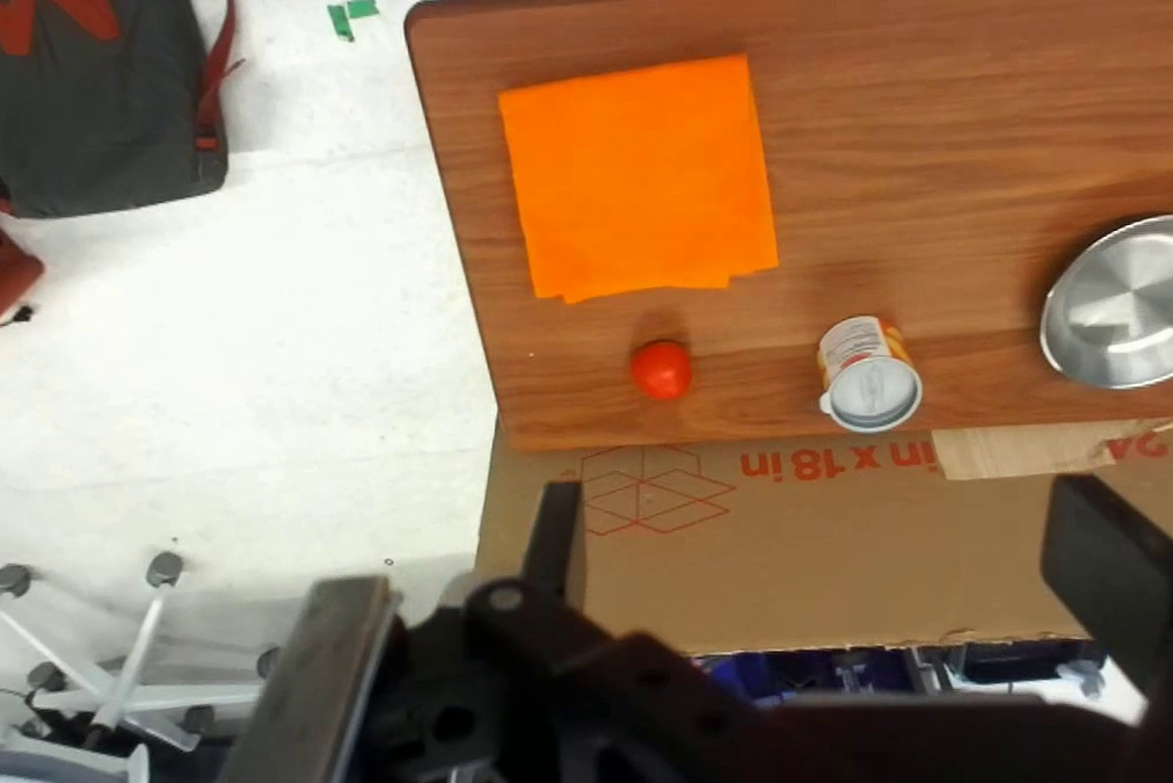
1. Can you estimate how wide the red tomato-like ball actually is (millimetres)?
roughly 46 millimeters
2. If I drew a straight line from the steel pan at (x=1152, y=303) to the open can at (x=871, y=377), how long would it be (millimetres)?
roughly 197 millimeters
